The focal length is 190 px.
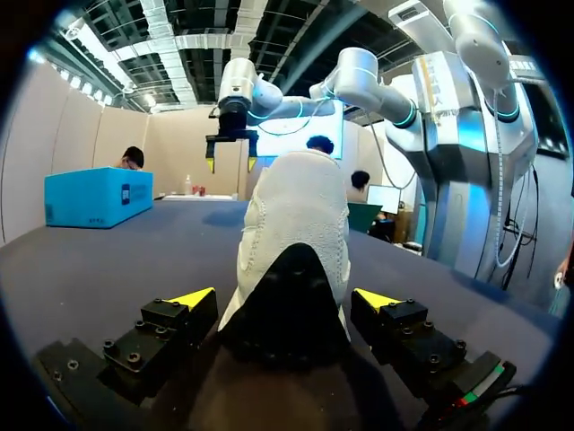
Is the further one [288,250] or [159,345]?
[288,250]

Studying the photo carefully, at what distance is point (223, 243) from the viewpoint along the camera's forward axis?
0.321 meters

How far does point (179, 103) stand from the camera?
14.097 ft

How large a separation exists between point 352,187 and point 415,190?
43.47 inches

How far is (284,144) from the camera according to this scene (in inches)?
73.28

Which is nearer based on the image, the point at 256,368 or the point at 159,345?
the point at 159,345

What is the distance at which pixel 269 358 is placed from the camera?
0.308 ft

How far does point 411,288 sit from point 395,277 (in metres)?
0.033

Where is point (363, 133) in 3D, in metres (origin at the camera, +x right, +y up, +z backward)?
(1.166, 1.285, -2.446)

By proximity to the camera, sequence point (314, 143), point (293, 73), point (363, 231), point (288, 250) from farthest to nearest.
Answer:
point (293, 73) → point (314, 143) → point (363, 231) → point (288, 250)

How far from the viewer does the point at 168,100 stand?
4040 mm

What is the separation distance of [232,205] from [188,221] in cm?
42.0

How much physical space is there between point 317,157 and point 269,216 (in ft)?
0.120

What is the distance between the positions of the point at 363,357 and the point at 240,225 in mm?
416

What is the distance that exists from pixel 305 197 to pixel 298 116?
75.0 centimetres

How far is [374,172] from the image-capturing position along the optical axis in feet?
8.909

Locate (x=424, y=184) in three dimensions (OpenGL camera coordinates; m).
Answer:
(0.532, 0.135, -0.573)

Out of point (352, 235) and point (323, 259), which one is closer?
point (323, 259)

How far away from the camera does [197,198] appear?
1609mm

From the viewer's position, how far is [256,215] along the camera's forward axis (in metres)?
0.091

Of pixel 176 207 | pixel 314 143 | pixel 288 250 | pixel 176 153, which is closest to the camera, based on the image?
pixel 288 250

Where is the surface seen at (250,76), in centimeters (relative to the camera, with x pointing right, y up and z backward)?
(-10.0, 41.1, -42.7)

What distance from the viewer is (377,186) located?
2.422 metres
